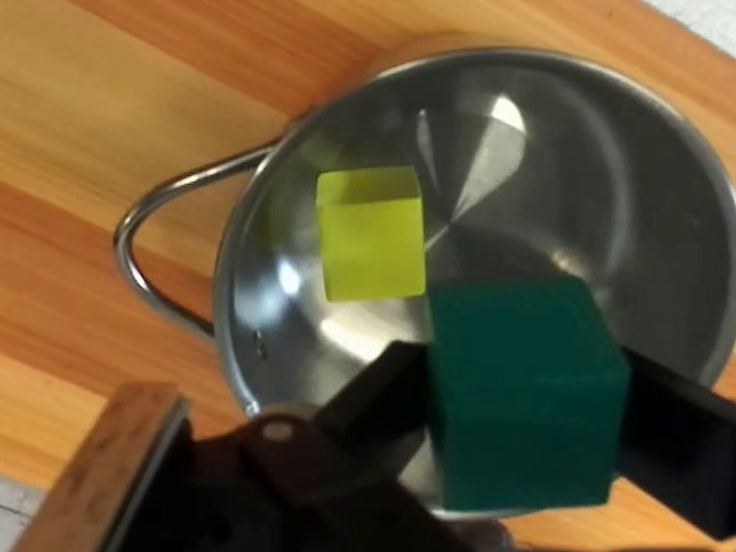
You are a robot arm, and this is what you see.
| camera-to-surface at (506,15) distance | 23.0 cm. |
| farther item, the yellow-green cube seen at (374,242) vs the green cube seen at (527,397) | The yellow-green cube. |
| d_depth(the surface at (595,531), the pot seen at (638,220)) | 8.7 cm. |
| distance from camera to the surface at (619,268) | 23.4 cm. |
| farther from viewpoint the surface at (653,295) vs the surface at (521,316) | The surface at (653,295). |
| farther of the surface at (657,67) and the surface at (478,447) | The surface at (657,67). |
